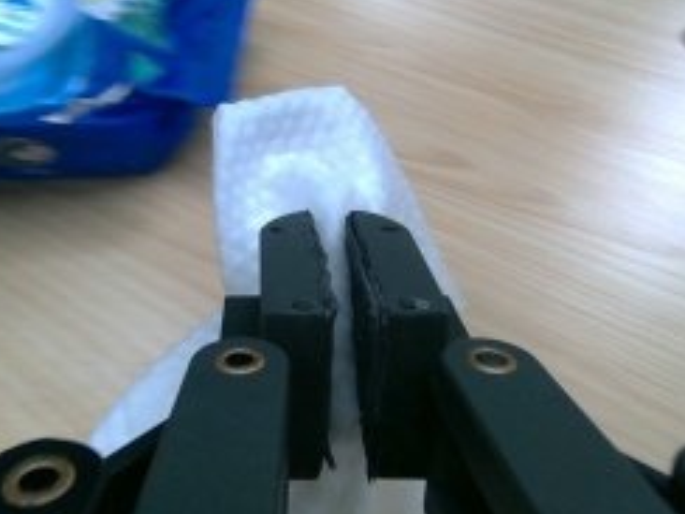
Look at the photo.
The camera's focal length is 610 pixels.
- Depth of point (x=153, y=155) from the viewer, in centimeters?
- 22 centimeters, roughly.
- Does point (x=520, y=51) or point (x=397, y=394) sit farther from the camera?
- Point (x=520, y=51) sits farther back.
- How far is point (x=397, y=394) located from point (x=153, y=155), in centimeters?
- Around 17 centimeters.
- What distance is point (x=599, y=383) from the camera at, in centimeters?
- Roughly 20 centimeters.
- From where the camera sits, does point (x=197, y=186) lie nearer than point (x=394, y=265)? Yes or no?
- no
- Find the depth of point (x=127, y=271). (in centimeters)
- Roughly 21 centimeters.
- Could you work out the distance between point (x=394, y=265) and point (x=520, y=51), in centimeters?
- Straight line: 26 centimeters.
